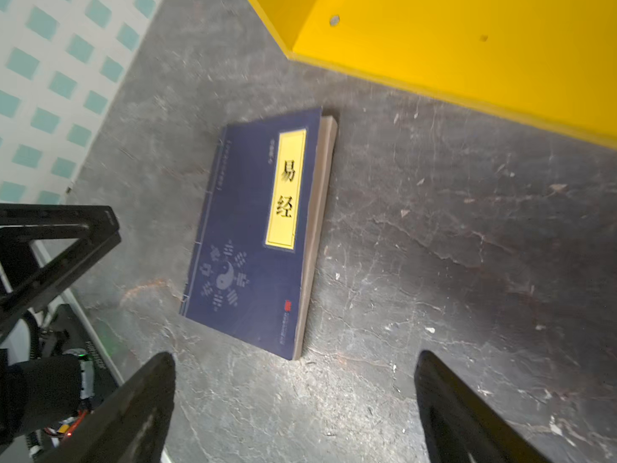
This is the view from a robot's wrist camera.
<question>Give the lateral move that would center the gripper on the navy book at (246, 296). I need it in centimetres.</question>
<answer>3.9 cm to the left.</answer>
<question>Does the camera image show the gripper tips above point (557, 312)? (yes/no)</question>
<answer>No.</answer>
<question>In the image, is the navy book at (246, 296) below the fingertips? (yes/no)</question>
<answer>No.</answer>
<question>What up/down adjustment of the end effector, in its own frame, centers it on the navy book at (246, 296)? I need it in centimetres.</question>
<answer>8.5 cm down.</answer>
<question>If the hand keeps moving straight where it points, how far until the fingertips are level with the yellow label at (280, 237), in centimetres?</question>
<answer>14.2 cm.</answer>
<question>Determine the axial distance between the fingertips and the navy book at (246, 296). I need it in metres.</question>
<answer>0.127 m.</answer>
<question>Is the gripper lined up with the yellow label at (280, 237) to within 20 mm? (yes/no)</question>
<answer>No.</answer>
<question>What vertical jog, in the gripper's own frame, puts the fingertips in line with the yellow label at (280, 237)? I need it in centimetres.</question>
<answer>3.9 cm down.</answer>
